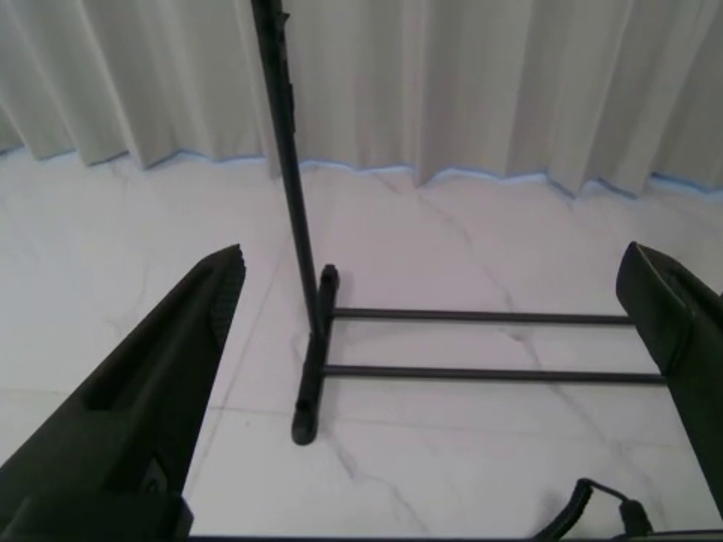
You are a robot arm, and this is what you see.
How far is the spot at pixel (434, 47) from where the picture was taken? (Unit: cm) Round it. 115 cm
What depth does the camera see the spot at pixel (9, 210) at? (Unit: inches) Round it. 52 in
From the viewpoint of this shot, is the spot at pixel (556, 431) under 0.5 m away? no
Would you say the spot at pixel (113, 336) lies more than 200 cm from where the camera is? no
